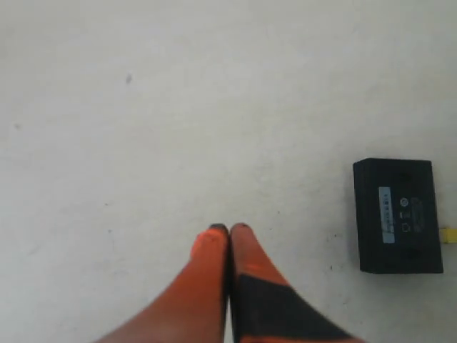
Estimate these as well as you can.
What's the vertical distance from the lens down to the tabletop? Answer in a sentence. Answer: It's 0.266 meters up.
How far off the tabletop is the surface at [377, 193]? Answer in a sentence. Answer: Its height is 0.024 meters.
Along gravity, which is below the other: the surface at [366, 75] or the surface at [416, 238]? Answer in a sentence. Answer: It's the surface at [366, 75].
